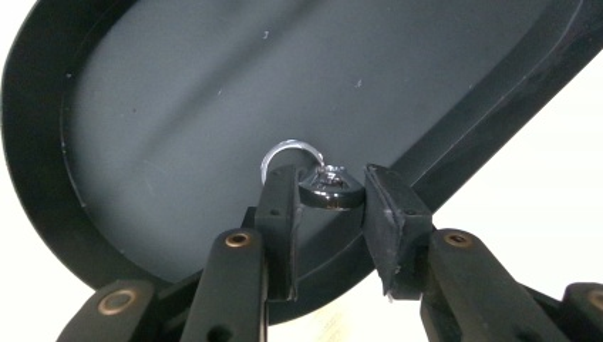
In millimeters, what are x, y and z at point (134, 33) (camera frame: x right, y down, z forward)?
(-72, -59, 132)

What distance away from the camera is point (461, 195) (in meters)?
0.160

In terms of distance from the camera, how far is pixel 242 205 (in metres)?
0.144

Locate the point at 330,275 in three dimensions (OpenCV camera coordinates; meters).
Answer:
(0.014, 0.049, 0.142)

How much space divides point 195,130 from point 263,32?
0.055 m

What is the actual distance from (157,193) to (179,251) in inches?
1.14

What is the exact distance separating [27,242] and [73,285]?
0.026m

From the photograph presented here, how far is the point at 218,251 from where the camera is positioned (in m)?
0.067

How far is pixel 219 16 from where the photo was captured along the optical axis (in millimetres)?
137

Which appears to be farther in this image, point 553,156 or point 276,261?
point 553,156

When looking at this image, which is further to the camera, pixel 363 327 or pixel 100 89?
pixel 363 327

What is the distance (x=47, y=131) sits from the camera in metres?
0.122

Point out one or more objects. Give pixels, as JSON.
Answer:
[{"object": "small silver ring", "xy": [323, 184]}]

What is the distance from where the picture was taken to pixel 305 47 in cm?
14.4

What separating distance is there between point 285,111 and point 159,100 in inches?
2.19

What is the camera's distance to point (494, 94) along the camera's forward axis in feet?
0.524

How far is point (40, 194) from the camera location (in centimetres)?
11.3
